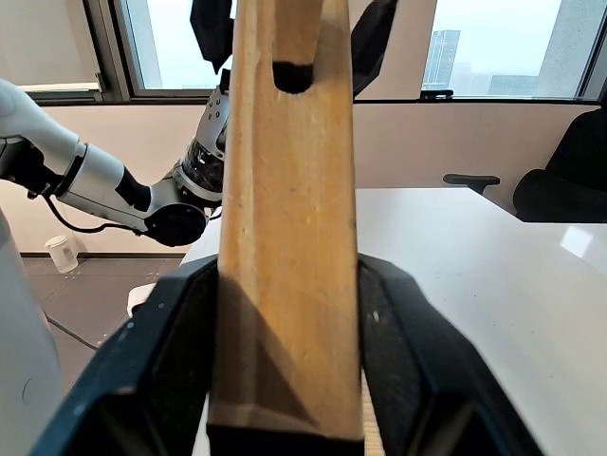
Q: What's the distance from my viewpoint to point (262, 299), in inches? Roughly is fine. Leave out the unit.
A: 3
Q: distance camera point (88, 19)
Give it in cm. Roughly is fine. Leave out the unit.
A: 131
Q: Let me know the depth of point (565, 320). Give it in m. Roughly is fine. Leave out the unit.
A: 0.42
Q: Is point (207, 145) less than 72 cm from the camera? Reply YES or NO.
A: YES
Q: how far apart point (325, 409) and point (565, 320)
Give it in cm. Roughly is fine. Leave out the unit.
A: 53
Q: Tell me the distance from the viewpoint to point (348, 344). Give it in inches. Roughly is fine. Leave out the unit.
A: 3
